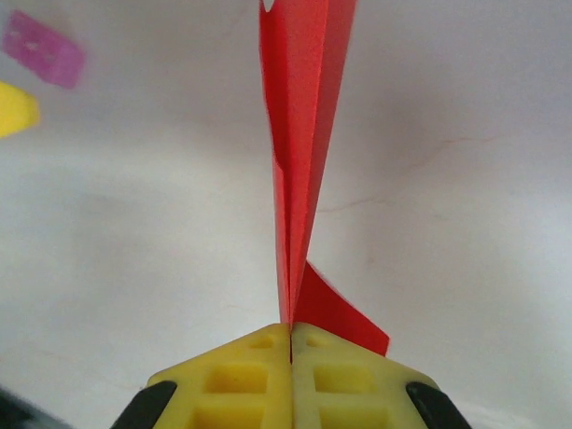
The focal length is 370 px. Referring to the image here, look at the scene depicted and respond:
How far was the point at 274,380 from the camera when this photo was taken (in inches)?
2.56

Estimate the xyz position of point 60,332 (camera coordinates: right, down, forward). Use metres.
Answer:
(-0.205, 0.107, 0.331)

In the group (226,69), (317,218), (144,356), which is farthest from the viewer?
(144,356)

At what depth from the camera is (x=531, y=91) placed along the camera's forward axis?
0.595 feet

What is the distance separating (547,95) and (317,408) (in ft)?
0.640

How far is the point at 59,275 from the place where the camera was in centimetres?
33.3

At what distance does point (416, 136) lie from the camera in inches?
8.04

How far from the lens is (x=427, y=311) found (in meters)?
0.201

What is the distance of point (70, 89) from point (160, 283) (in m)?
0.200

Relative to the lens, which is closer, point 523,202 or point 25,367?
point 523,202

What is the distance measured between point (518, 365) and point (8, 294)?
436mm

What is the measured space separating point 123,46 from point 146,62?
32mm

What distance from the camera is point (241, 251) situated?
0.824 ft

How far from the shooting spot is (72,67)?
0.318 metres

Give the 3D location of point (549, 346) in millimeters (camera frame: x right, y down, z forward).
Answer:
(128, 64, 177)

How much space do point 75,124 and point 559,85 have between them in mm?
357

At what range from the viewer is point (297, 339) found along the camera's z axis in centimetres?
8.1

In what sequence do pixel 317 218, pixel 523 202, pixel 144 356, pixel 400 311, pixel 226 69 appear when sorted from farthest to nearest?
pixel 144 356, pixel 226 69, pixel 317 218, pixel 400 311, pixel 523 202

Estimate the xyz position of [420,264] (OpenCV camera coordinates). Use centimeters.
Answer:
(7.4, 2.8, 20.3)

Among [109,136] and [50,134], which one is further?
[50,134]

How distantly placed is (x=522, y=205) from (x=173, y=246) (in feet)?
0.742

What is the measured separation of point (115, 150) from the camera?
30.5 centimetres

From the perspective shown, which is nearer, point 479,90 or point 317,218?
point 479,90
